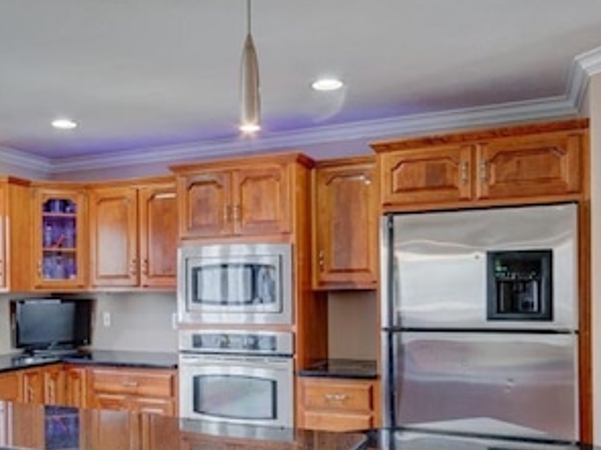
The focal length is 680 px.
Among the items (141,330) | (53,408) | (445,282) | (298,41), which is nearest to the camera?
(53,408)

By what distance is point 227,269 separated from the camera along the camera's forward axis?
14.0ft

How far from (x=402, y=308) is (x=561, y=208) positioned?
3.08ft

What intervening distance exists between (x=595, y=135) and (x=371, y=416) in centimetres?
186

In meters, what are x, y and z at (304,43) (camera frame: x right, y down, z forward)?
(0.00, -0.79, 3.11)

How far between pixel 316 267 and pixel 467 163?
3.62ft

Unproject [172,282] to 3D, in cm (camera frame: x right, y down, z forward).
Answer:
(-91, 41, 472)

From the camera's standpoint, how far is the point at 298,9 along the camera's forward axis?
8.95 feet

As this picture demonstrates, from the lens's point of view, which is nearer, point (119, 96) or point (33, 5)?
point (33, 5)

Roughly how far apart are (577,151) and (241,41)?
1.79 m

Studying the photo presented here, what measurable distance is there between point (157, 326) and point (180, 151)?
135cm

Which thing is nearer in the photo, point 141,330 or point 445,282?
point 445,282

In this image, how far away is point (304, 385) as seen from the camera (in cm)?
403

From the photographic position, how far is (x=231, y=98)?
12.8 ft

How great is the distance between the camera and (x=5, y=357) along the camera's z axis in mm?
4641

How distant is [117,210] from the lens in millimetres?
4938

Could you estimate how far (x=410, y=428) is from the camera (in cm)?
221

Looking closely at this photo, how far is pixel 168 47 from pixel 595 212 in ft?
7.10

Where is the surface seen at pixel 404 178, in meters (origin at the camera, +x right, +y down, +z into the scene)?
(0.57, -0.25, 3.94)

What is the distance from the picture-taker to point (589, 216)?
3562mm

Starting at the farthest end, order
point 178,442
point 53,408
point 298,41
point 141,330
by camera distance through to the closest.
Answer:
point 141,330 > point 298,41 > point 53,408 > point 178,442

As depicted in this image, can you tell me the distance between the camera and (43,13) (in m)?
2.66
